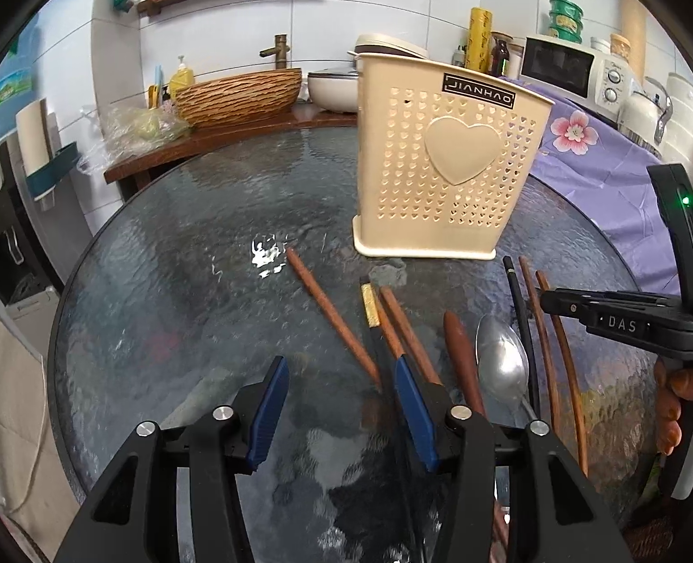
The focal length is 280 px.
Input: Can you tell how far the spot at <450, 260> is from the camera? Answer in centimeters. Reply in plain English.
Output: Seen from the camera, the spot at <450, 260> lies at a depth of 23.1 cm.
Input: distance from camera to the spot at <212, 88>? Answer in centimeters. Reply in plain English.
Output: The spot at <212, 88> is at a depth of 48.7 cm.
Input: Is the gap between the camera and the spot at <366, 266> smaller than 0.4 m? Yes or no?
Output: Yes
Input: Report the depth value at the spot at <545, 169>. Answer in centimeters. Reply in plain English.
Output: The estimated depth of the spot at <545, 169> from the camera is 55.1 cm.
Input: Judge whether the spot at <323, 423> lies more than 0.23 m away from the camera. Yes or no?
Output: No
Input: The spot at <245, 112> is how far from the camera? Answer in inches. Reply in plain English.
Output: The camera sees the spot at <245, 112> at a depth of 22.6 in.
